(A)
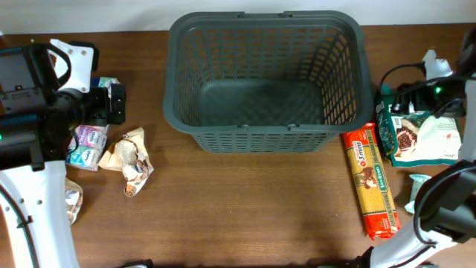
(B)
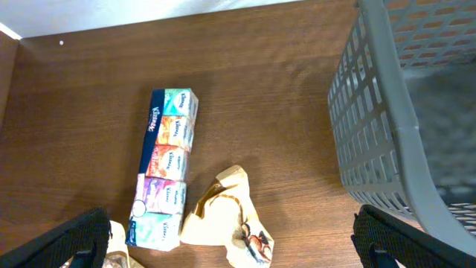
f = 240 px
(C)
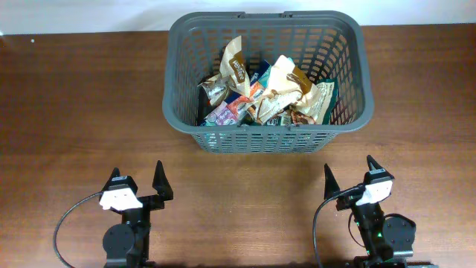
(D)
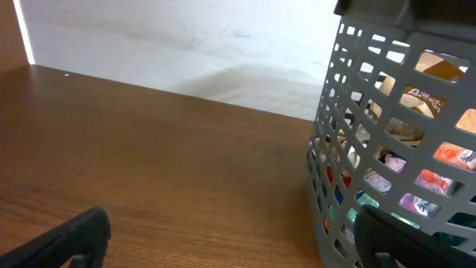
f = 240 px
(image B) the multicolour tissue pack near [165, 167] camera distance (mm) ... 390
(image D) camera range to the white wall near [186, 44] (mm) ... 568
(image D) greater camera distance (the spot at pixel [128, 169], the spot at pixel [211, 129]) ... spot at pixel [211, 129]
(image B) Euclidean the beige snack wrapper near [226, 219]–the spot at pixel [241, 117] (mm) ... 192
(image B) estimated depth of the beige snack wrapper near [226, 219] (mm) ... 386
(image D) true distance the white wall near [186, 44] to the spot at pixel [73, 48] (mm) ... 287
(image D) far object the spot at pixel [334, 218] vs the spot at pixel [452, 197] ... spot at pixel [334, 218]
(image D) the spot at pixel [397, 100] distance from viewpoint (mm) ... 165
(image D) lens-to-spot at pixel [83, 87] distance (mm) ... 556
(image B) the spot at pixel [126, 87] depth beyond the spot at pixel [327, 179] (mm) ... 86
